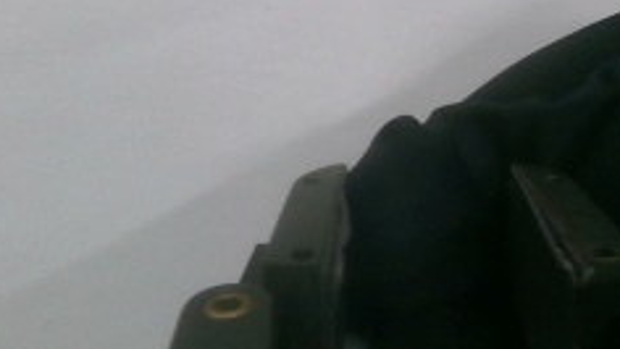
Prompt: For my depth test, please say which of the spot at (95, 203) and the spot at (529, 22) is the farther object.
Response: Of the spot at (95, 203) and the spot at (529, 22), the one sitting further away is the spot at (529, 22).

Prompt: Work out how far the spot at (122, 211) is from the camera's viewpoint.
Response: The camera is separated from the spot at (122, 211) by 109 mm.

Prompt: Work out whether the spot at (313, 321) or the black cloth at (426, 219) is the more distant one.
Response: Between the black cloth at (426, 219) and the spot at (313, 321), the one that lies farther from the camera is the black cloth at (426, 219).

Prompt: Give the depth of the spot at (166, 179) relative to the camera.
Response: Along the camera's viewing axis, the spot at (166, 179) is 115 mm out.

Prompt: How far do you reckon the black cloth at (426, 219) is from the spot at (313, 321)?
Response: In the real scene, the black cloth at (426, 219) and the spot at (313, 321) are separated by 34 mm, point to point.

